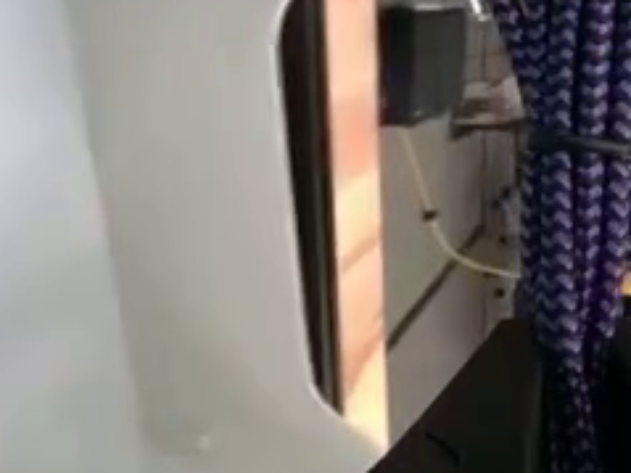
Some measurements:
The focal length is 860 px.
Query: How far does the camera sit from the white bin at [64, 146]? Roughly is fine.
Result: The depth is 9 inches.
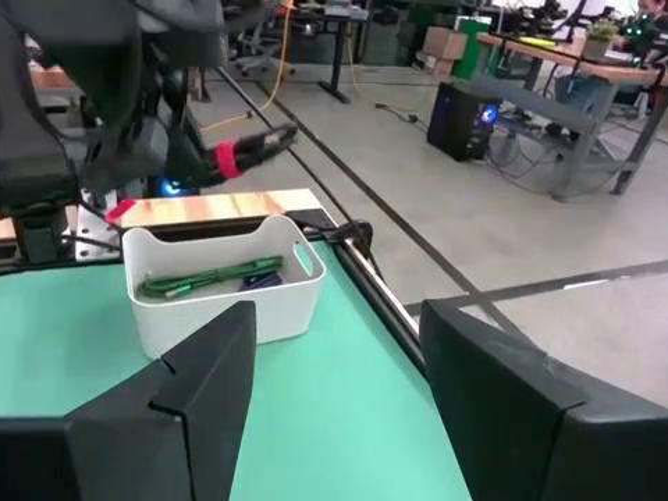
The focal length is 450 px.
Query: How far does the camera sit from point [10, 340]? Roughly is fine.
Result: The depth is 17 inches.
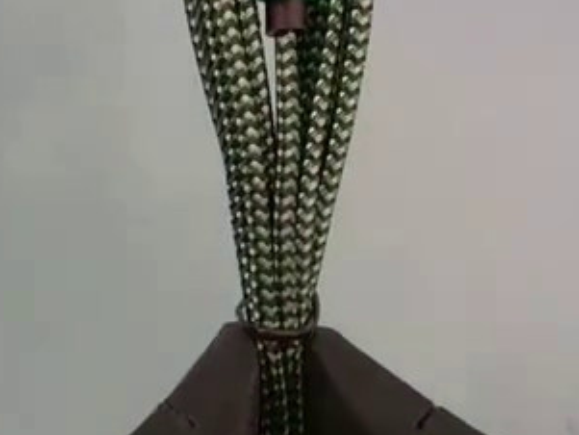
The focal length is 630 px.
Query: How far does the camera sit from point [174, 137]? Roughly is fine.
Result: The depth is 8 inches.
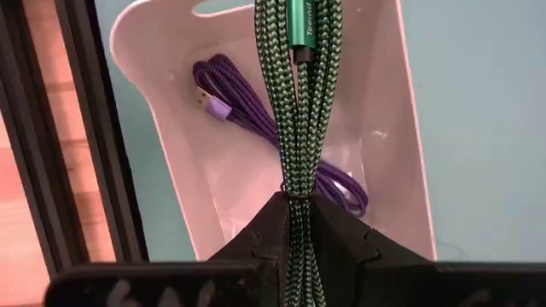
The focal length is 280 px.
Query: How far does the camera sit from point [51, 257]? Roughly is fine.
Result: The depth is 9 inches.
